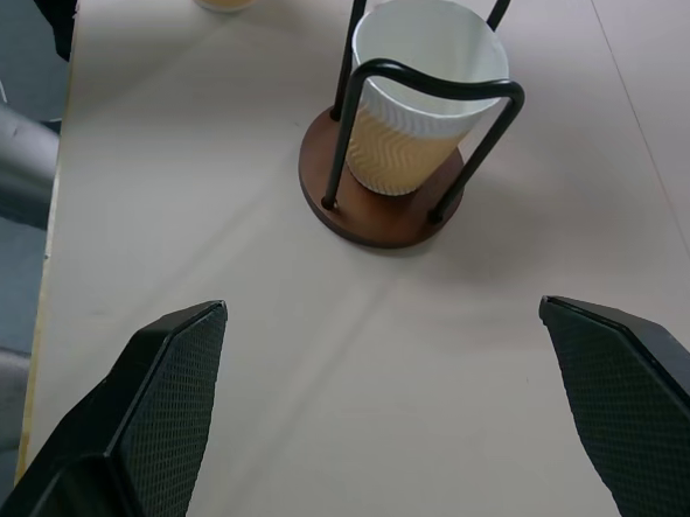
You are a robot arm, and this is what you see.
distance from camera to the spot at pixel <132, 209>? Round it. -> 26 cm
Say whether the spot at pixel <132, 295> sits closer to the lens than the spot at pixel <204, 392> does. Return a boolean. -> false
What is the depth value of the spot at pixel <366, 154>? Round it. -> 24 cm
